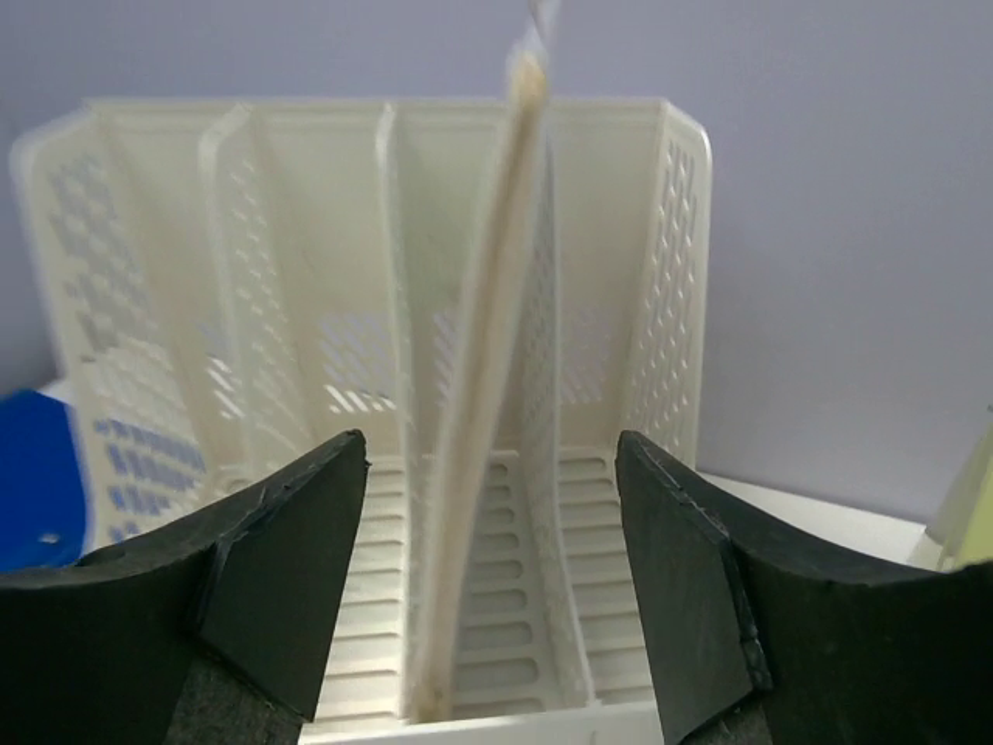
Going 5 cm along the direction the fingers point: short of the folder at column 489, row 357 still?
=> No.
